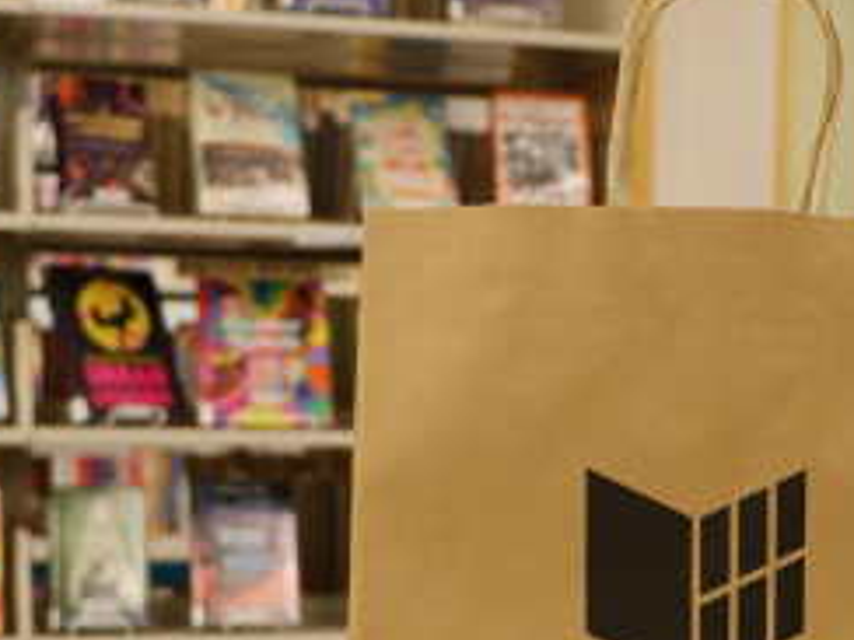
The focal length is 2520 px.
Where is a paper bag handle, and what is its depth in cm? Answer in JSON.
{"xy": [642, 47], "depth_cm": 94.1}
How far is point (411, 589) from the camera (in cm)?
91.6
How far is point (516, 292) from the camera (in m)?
0.921
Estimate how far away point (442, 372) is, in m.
0.918
